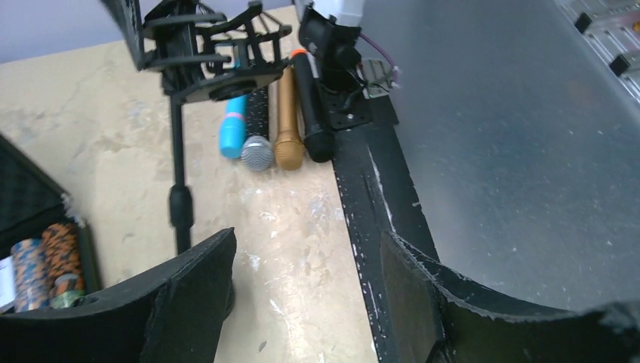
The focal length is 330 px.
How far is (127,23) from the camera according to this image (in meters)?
0.20

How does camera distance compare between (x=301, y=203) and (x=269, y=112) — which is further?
(x=269, y=112)

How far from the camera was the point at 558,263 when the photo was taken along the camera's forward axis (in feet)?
1.39

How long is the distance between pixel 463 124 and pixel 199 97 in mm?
441

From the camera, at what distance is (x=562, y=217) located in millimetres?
450

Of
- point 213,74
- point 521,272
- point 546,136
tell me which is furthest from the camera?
point 546,136

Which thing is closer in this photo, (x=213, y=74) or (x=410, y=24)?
(x=213, y=74)

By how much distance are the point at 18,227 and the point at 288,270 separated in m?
0.41

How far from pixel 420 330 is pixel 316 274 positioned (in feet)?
1.23

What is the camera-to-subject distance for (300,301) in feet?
1.43

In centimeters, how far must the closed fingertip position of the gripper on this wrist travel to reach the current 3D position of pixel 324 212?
34.4

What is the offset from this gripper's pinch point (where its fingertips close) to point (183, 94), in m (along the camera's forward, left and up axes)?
(0.073, 0.089, 0.085)

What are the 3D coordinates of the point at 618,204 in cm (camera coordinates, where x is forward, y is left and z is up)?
(45.2, -41.3, -2.8)

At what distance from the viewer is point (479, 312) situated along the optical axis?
60mm

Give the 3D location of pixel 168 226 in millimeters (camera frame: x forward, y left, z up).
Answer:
(502, 243, -65)

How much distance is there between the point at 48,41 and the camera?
28.15 inches

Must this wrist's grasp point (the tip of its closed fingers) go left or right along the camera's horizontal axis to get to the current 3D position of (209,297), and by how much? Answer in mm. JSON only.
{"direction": "left", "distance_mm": 32}

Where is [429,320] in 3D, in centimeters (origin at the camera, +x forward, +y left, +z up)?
(8.3, -2.7, -3.5)

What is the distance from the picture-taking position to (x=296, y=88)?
577mm

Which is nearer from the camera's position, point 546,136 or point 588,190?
point 588,190

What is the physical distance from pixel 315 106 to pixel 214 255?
45.5 cm

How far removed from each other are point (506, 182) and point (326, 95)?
32.4cm

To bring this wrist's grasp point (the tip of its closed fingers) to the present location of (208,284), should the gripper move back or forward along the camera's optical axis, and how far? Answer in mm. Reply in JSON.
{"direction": "back", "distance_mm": 36}

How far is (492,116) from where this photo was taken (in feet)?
1.75

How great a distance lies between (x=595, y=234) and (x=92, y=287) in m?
0.69

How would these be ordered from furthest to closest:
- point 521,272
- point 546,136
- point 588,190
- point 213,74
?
point 546,136, point 588,190, point 521,272, point 213,74

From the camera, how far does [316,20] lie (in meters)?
0.46
